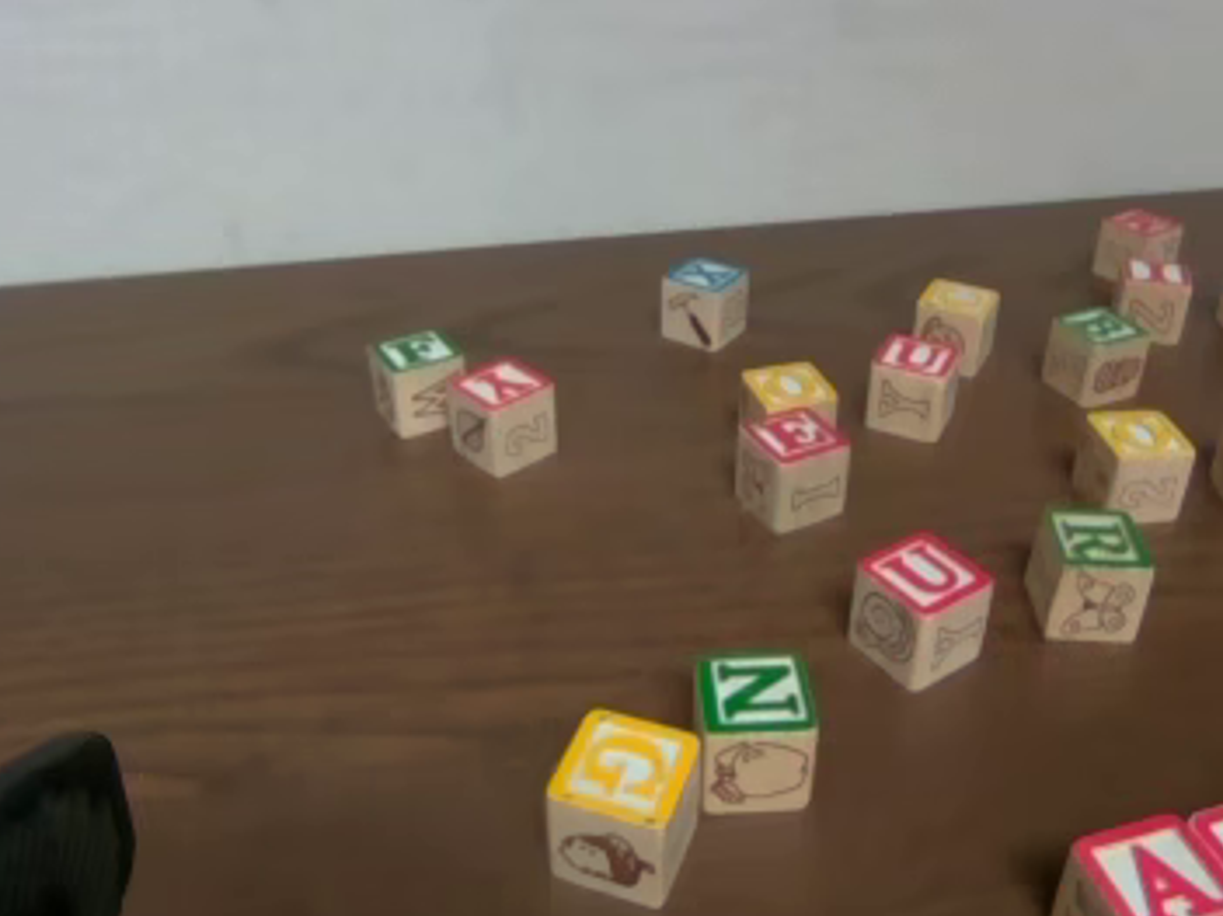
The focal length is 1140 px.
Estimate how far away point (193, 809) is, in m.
0.297
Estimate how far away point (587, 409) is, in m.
0.475
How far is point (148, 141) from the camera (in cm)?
55.6
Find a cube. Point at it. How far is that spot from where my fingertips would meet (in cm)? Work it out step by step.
Where the fingertips would meet: at (663, 798), depth: about 9.5 cm
Cube: at (618, 792), depth: about 26.6 cm
Forward = object depth - fingertip depth = 26.6 - 9.5 = 17.1 cm
Right of the fingertips: about -1.2 cm
Down from the fingertips: about 5.9 cm
Distance = sqrt(forward^2 + right^2 + down^2) = sqrt(17.1^2 + (-1.2)^2 + 5.9^2) = 18.1 cm
